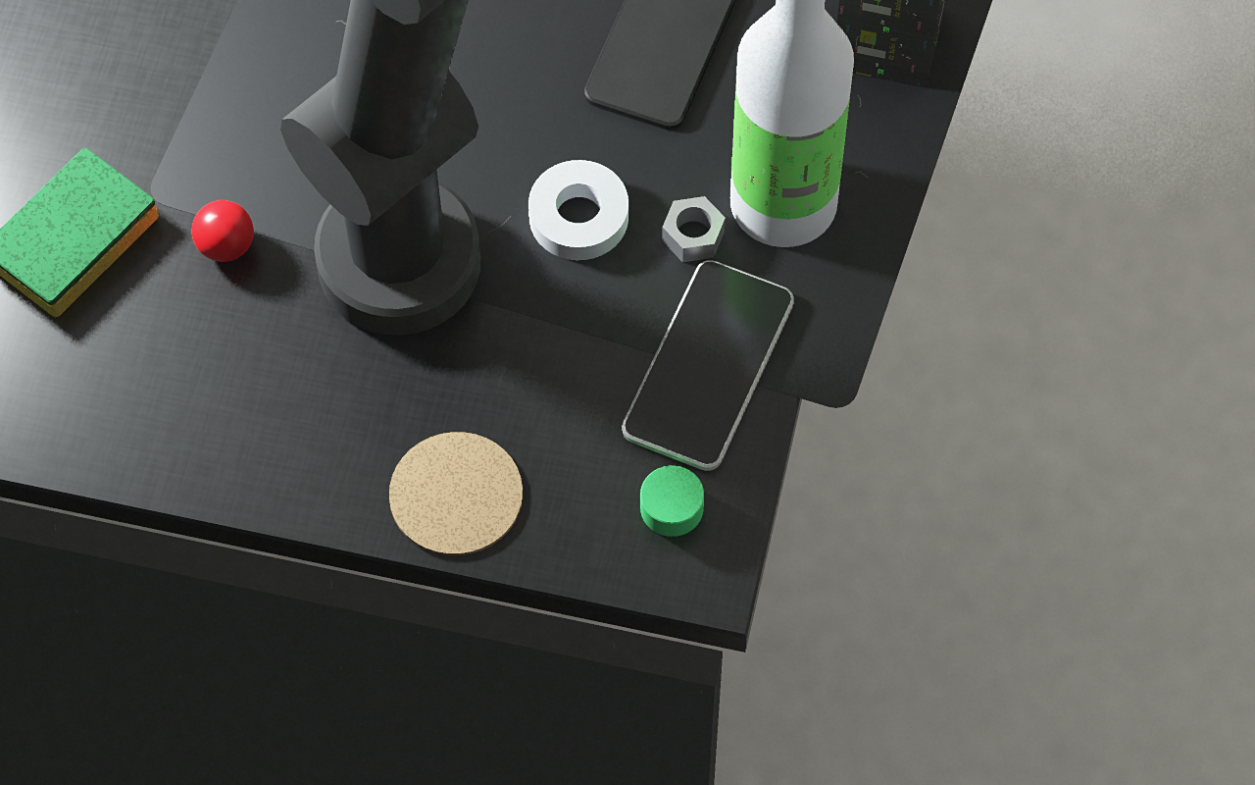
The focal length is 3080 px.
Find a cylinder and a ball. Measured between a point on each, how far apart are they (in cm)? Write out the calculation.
Cylinder: at (672, 500), depth ≈ 205.4 cm
Ball: at (223, 231), depth ≈ 212.6 cm
Gap in the image plane ≈ 35.9 cm
Depth gap = 212.6 − 205.4 = 7.2 cm
Distance = √(gap in the image plane² + depth gap²) = √(35.9² + 7.2²) = 36.6 cm
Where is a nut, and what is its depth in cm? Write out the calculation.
Location: (693, 214)
Edges: (680, 260), (706, 198)
Size in pixels = √((706 − 680)² + (260 − 198)²) = 67 px
Real size ≈ 4.8 cm
Distance = focal length × real size / size in pixels = 3080 × 4.8 / 67 = 220.7 cm
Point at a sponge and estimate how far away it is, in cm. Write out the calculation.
Location: (73, 232)
Edges: (15, 286), (125, 177)
Size in pixels = √((125 − 15)² + (286 − 177)²) = 155 px
Real size ≈ 11.0 cm
Distance = focal length × real size / size in pixels = 3080 × 11.0 / 155 = 218.6 cm
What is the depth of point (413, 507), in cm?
207.3
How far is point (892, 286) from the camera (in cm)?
215.0
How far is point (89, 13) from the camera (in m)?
2.25
